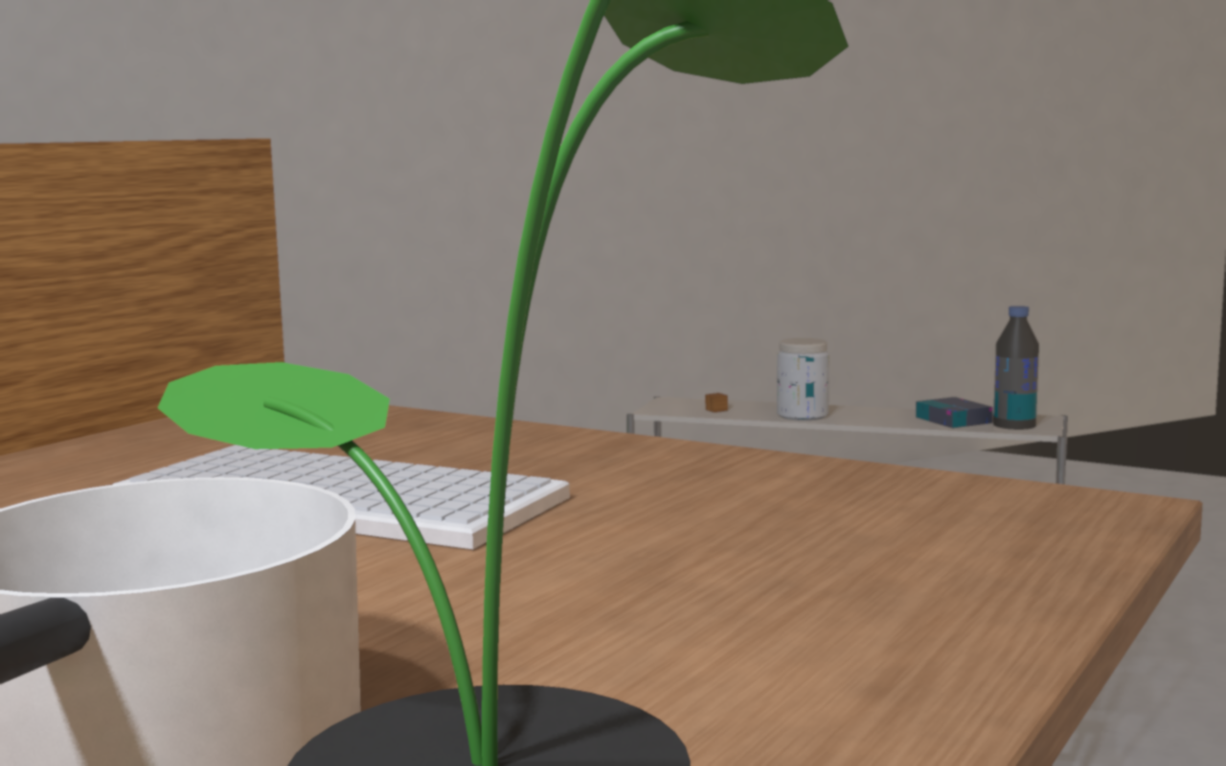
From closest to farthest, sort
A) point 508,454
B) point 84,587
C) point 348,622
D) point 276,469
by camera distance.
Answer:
point 508,454, point 348,622, point 84,587, point 276,469

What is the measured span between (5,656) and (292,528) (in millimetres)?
218

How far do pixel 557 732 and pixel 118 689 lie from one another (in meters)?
0.208

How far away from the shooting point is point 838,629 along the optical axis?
0.704 metres

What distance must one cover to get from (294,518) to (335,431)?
0.279 metres

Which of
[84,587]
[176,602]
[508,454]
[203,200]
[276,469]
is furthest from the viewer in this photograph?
[203,200]

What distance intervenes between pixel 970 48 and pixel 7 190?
4.006m

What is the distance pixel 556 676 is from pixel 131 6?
10.514 ft

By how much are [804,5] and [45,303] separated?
102.9cm

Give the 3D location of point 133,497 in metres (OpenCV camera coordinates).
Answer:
(-0.227, 0.054, 0.646)

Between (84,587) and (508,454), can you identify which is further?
(84,587)

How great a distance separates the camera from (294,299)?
12.210 feet

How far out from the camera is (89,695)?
0.496 m

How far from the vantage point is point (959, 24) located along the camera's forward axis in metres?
4.570

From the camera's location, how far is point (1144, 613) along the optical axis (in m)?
0.776

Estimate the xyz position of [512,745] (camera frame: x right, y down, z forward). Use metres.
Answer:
(-0.027, 0.097, 0.364)

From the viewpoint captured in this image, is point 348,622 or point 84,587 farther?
point 84,587

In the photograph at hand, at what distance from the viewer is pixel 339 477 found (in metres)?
0.967

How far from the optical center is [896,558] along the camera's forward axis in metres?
0.818

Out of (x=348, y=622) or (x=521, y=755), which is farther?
(x=348, y=622)

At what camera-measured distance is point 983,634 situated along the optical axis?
69.4 cm

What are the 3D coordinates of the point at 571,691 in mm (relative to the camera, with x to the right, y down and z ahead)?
(-12, 90, 398)

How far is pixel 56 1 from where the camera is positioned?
10.984 feet
